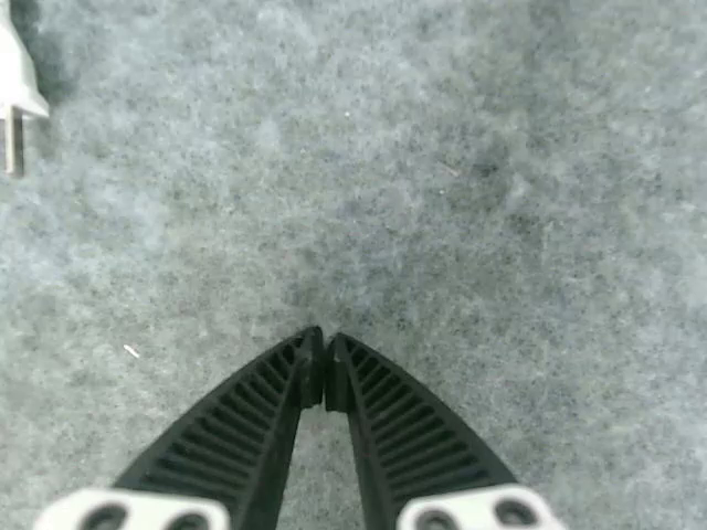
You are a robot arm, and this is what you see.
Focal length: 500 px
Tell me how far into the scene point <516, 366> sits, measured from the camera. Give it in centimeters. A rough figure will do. 13 centimeters.
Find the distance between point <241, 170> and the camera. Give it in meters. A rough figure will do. 0.12 meters, roughly.
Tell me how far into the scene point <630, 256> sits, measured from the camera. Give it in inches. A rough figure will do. Point <630, 256> sits about 5 inches away.
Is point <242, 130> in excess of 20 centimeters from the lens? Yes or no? No
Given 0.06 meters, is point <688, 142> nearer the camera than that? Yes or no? No
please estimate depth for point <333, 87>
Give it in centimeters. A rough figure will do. 12 centimeters from the camera.
